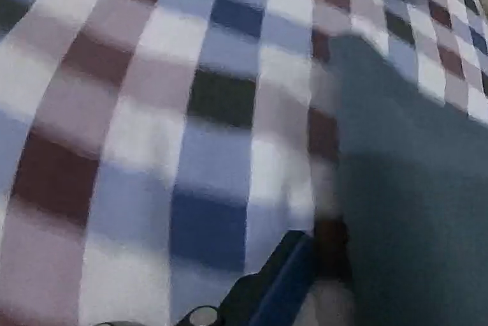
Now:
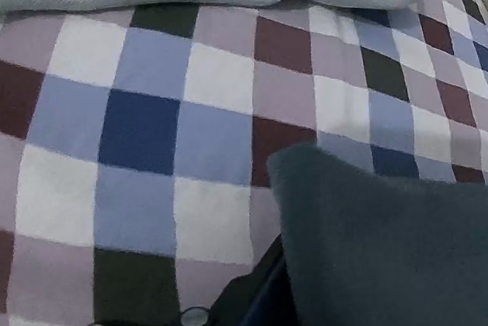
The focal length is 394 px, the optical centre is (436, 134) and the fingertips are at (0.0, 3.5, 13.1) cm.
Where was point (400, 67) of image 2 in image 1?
[411, 27]
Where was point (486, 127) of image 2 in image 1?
[474, 85]
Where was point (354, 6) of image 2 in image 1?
out of view
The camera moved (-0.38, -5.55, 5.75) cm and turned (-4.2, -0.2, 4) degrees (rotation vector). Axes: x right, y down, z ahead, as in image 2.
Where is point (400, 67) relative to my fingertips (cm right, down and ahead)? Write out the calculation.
In image 1: (411, 27)
Lens distortion: small
With the camera's turn undone = (411, 27) rotated by (4.2, 0.2, -4) degrees = (403, -3)
Shift in y = -3 - 67 = -70 px
Pixels from centre = -3 - 134 = -137 px
Depth = (focal length * move down - pixels from centre * move ahead) / shift = (394 * (-5.55) - (-137) * 5.75) / (-70) = (-2186.7 - (-787.75)) / (-70) = -1398.95 / (-70) = 20.0 cm
Right of the camera = (x - centre x) * depth / focal length = (400 - 436) * 20.0 / 394 = -1.8 cm
Down from the camera = (y - centre y) * depth / focal length = (67 - 134) * 20.0 / 394 = -3.4 cm
Offset = (right, down, depth) - fingertips = (-1.8, -3.4, 20.0) - (0.0, 3.5, 13.1) = (-1.8, -6.9, 6.9) cm
Is that point where the fingertips would close? no
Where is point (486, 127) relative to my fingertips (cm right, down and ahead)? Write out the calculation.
In image 1: (474, 85)
Lens distortion: small
With the camera's turn undone = (474, 85) rotated by (4.2, 0.2, -4) degrees = (471, 53)
Shift in y = 53 - 127 = -74 px
Pixels from centre = 53 - 134 = -81 px
Depth = (focal length * move down - pixels from centre * move ahead) / shift = (394 * (-5.55) - (-81) * 5.75) / (-74) = (-2186.7 - (-465.75)) / (-74) = -1720.95 / (-74) = 23.3 cm
Right of the camera = (x - centre x) * depth / focal length = (486 - 436) * 23.3 / 394 = 3.0 cm
Down from the camera = (y - centre y) * depth / focal length = (127 - 134) * 23.3 / 394 = -0.4 cm
Offset = (right, down, depth) - fingertips = (3.0, -0.4, 23.3) - (0.0, 3.5, 13.1) = (3.0, -3.9, 10.2) cm
Is that point where the fingertips would close? no
